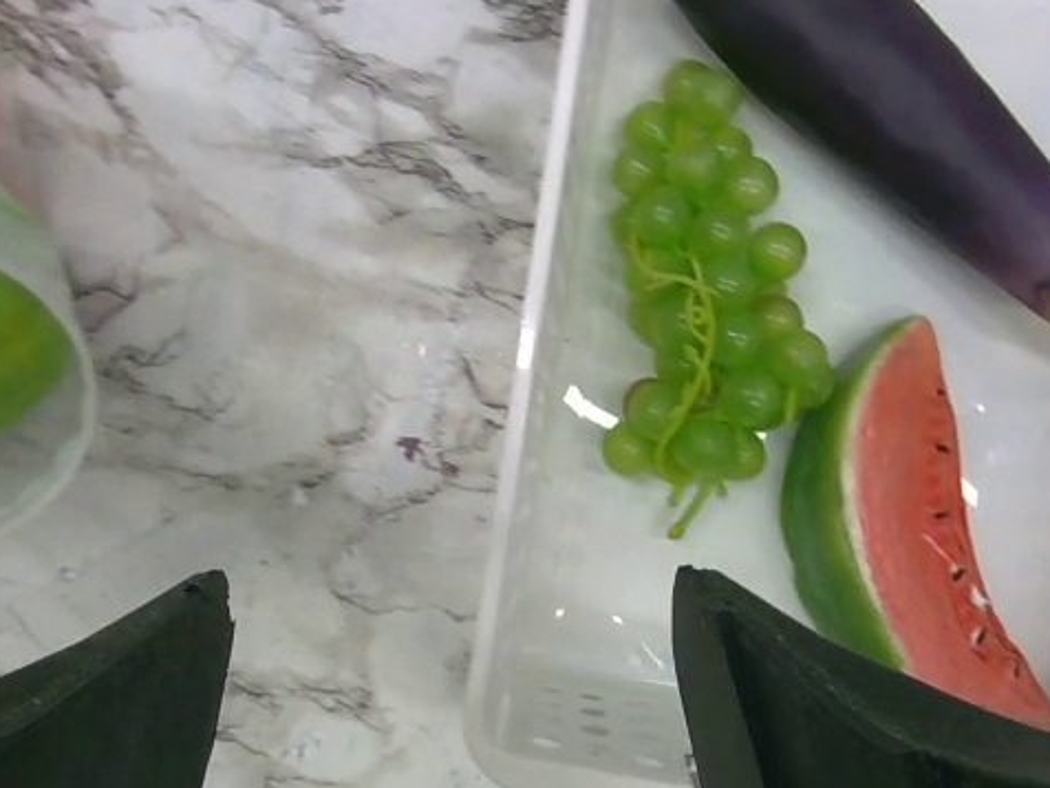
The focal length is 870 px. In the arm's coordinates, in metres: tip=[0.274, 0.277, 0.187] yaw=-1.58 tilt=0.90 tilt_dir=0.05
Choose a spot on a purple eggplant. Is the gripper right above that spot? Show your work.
Purple eggplant: pixel (812, 23)
Spot straight below the gripper: (494, 561)
Error right in the image ≈ 0.098 m
Error up in the image ≈ 0.160 m
Image right, in the arm's axes = (cos(yaw), sin(yaw)) = (cos(-1.58), sin(-1.58)) = (-0.009, -1.000)
Image up, in the arm's axes = (-sin(yaw), cos(yaw)) = (1.000, -0.009)
Move = error right × image right + error up × image up = 0.098 × (-0.009, -1.000) + 0.160 × (1.000, -0.009) = (0.159, -0.099) m
New position = tip + move = (0.274, 0.277) + (0.159, -0.099) = (0.433, 0.178) m
Length of the move = √(0.159² + (-0.099)²) = 0.187 m
Lined up (within 0.02 m)? 0.187 ≥ 0.02, so no
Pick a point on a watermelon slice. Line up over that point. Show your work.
Watermelon slice: pixel (890, 586)
Spot straight below the gripper: (494, 561)
Error right in the image ≈ 0.119 m
Error up in the image ≈ -0.011 m
Image right, in the arm's axes = (cos(yaw), sin(yaw)) = (cos(-1.58), sin(-1.58)) = (-0.009, -1.000)
Image up, in the arm's axes = (-sin(yaw), cos(yaw)) = (1.000, -0.009)
Move = error right × image right + error up × image up = 0.119 × (-0.009, -1.000) + (-0.011) × (1.000, -0.009) = (-0.012, -0.119) m
New position = tip + move = (0.274, 0.277) + (-0.012, -0.119) = (0.262, 0.158) m
Length of the move = √((-0.012)² + (-0.119)²) = 0.120 m
Lined up to begin with (within 0.02 m)? 0.120 ≥ 0.02, so no
